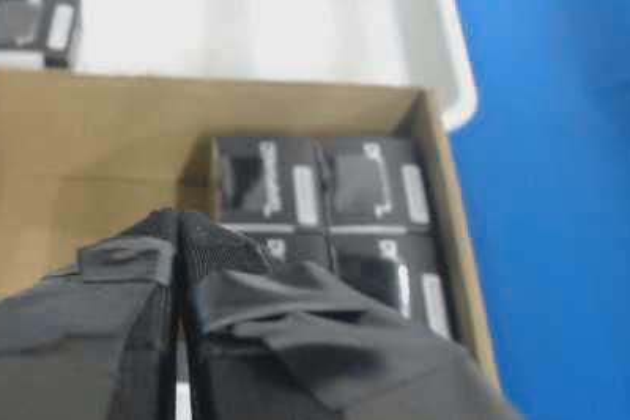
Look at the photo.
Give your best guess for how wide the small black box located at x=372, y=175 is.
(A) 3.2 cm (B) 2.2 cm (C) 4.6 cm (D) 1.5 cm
C
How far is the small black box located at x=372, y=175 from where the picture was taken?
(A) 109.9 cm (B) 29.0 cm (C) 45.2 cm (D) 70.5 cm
C
